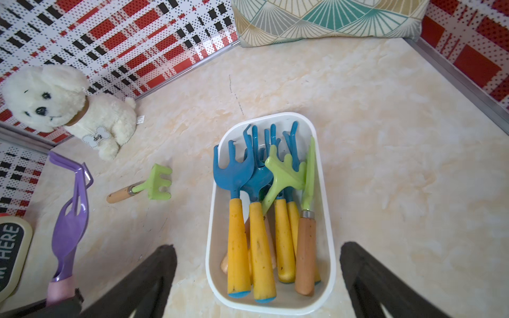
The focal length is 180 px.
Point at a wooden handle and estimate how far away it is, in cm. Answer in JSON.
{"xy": [306, 240], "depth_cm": 22.2}
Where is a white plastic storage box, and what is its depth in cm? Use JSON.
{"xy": [290, 303], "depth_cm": 19.7}
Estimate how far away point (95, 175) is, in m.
0.51
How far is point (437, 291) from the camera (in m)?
0.20
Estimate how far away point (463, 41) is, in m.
0.32
